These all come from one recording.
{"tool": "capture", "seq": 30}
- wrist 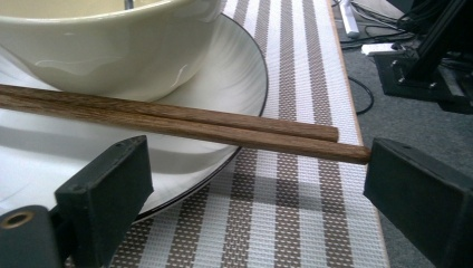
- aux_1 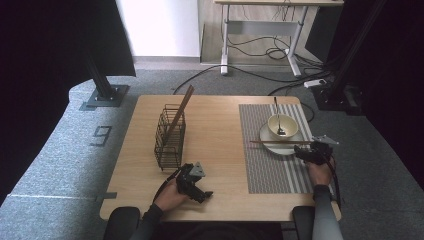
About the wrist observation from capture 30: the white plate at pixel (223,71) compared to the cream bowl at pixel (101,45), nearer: the cream bowl
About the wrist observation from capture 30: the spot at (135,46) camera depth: 93 millimetres
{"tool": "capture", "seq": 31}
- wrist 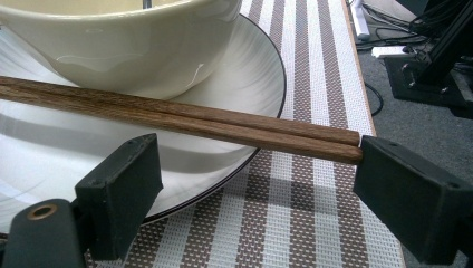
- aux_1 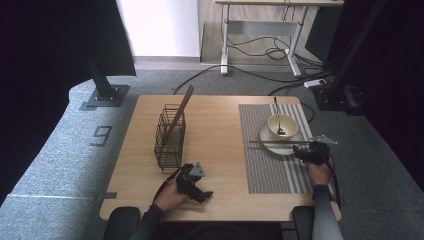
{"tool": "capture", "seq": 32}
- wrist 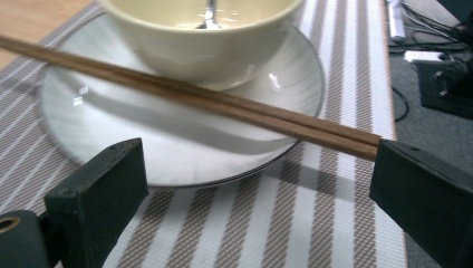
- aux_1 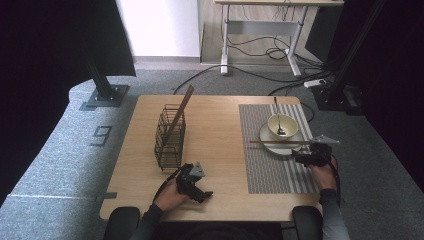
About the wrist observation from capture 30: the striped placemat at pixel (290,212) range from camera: 117 millimetres
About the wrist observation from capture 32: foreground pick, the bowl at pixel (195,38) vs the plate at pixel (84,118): the bowl
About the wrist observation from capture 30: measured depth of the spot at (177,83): 130 millimetres
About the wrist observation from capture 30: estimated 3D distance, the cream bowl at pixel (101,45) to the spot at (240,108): 74 millimetres
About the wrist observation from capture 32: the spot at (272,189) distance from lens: 144 millimetres
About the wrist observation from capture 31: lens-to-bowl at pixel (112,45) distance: 88 millimetres
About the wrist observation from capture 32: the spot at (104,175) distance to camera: 65 millimetres
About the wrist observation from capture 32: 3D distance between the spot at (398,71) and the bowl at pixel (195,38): 1324 millimetres
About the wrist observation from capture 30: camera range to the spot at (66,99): 108 millimetres
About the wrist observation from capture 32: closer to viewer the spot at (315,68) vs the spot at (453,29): the spot at (315,68)
